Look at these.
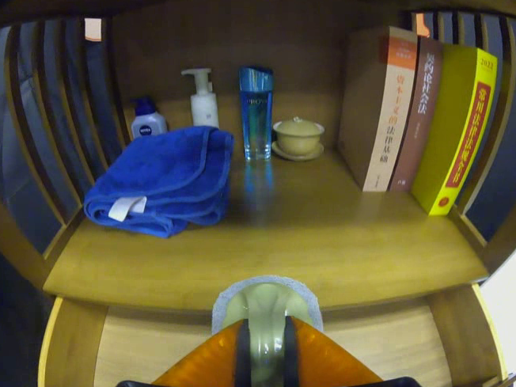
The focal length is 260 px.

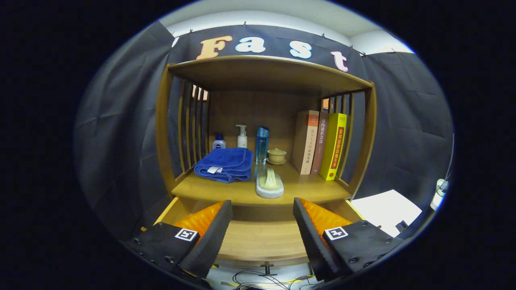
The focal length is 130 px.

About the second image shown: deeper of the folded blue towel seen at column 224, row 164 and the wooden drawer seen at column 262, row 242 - The folded blue towel.
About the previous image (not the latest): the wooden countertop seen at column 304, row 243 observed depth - 277 mm.
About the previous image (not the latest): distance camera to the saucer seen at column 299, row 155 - 425 mm.
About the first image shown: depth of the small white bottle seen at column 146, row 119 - 408 mm.
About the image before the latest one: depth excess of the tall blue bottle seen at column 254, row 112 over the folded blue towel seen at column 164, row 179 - 108 mm.
